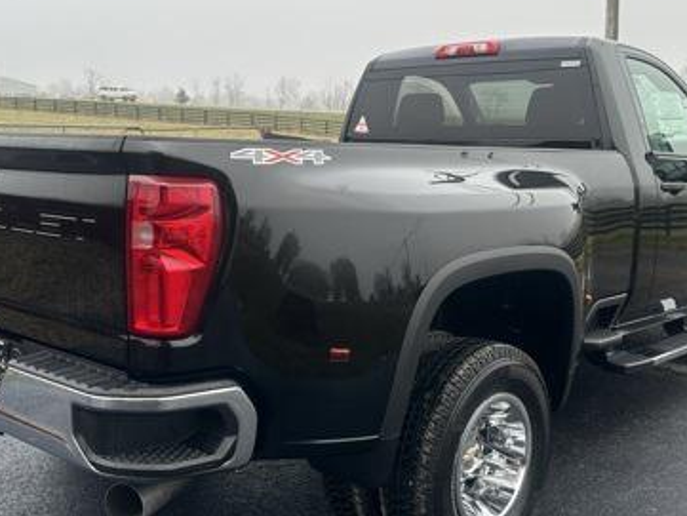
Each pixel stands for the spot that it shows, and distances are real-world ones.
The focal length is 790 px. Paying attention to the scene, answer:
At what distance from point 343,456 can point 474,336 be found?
1112mm

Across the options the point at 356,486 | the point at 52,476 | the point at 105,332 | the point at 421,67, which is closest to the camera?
the point at 105,332

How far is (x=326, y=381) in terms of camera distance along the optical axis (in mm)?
2378

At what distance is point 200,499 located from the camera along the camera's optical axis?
350 cm

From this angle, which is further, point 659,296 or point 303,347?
point 659,296

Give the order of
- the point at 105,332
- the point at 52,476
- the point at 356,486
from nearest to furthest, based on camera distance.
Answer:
the point at 105,332 → the point at 356,486 → the point at 52,476

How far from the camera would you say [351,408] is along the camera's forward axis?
95.9 inches

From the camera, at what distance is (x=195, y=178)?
2.11 m

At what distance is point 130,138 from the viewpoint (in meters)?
2.08

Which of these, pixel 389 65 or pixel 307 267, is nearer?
pixel 307 267

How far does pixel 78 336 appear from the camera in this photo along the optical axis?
234 cm

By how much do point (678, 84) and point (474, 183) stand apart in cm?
234

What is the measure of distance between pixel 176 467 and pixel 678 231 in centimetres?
299

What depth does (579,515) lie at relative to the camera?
3364 mm

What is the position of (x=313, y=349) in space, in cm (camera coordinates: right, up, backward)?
(-9, -27, -233)

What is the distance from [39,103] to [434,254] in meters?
54.0

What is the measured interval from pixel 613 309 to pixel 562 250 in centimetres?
82

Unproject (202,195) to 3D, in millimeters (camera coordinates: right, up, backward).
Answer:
(-377, 169, -2105)

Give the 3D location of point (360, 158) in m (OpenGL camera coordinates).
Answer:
(0.05, 0.31, -2.48)

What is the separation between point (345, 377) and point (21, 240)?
111 cm

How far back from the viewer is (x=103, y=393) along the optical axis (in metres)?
2.10

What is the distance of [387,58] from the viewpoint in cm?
468
